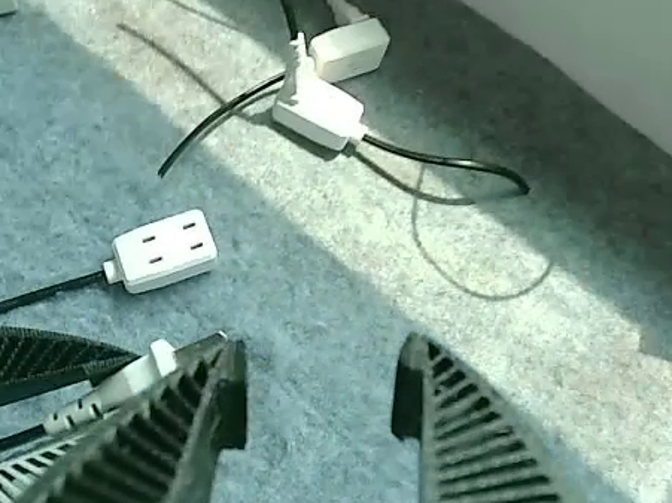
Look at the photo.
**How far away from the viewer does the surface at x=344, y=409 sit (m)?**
around 0.353 m

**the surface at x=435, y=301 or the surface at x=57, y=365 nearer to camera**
the surface at x=57, y=365

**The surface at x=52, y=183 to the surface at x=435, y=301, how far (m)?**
around 0.221 m

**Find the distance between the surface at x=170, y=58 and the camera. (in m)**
around 0.399 m

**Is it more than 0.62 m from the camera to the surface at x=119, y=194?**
no

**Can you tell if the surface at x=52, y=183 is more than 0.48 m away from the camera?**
no

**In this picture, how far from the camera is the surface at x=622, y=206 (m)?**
around 0.446 m

